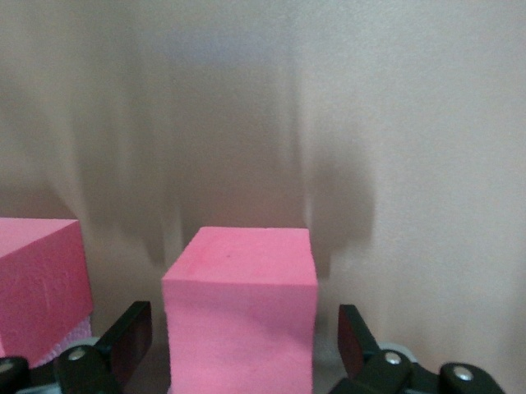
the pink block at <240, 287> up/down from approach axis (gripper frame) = up by 3.4 cm
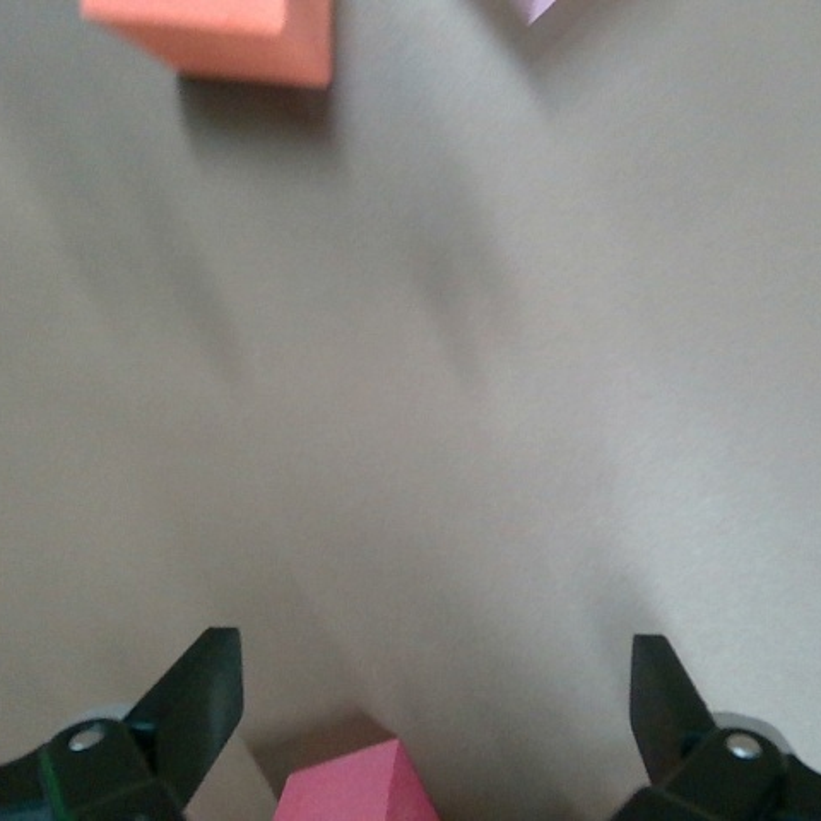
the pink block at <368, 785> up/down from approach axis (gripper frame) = down by 11.2 cm
